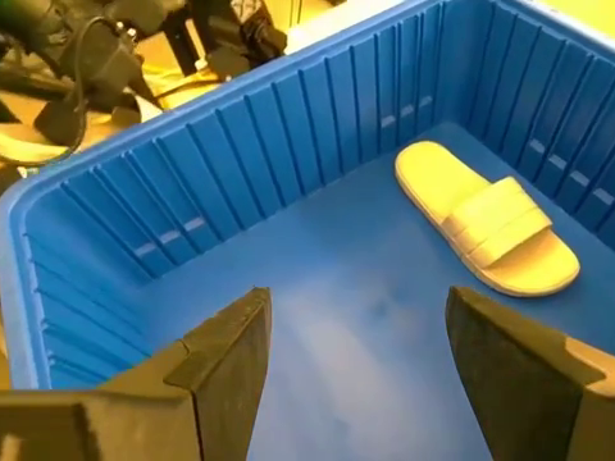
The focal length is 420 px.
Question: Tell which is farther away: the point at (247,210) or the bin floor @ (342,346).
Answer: The point at (247,210)

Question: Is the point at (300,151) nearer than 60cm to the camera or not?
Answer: Yes

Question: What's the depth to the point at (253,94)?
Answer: Approximately 41.1cm

